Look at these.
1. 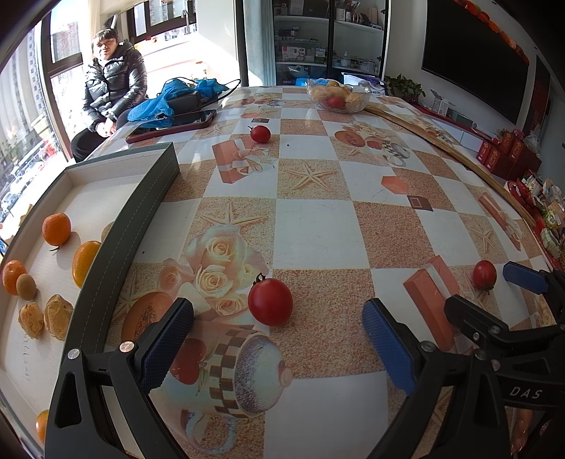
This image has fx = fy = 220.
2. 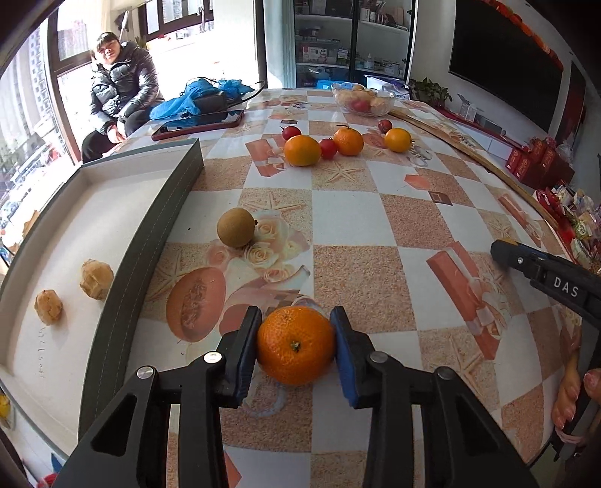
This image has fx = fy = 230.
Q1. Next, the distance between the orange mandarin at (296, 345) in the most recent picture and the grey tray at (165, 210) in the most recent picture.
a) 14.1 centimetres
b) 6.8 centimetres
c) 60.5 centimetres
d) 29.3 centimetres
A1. a

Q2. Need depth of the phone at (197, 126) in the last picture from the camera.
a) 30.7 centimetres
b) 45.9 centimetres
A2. a

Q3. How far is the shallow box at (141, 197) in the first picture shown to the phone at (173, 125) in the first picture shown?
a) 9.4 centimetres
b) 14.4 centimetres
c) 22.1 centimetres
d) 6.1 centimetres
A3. c

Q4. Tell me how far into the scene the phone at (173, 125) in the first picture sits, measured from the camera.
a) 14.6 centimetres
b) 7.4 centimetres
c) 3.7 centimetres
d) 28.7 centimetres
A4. d

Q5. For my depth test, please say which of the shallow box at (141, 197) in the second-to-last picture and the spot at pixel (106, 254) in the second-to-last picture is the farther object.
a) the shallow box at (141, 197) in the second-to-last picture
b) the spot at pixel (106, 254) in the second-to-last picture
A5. a

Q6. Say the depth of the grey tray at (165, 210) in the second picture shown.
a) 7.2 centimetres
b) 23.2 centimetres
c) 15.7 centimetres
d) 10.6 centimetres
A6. c

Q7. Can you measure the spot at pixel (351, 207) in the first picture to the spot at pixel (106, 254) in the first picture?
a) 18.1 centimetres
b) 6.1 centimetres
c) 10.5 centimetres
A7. a

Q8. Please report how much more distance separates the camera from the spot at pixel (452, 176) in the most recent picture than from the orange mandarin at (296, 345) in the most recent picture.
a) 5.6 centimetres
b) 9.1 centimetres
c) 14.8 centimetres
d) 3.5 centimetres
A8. c

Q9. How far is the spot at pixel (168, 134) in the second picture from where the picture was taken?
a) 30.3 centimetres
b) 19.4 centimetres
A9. a

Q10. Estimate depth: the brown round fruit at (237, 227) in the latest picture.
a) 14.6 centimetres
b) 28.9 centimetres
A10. a

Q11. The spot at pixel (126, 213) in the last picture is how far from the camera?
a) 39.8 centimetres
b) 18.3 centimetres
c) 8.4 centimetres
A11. b

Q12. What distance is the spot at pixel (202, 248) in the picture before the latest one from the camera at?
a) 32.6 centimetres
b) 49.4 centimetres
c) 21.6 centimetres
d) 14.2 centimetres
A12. d

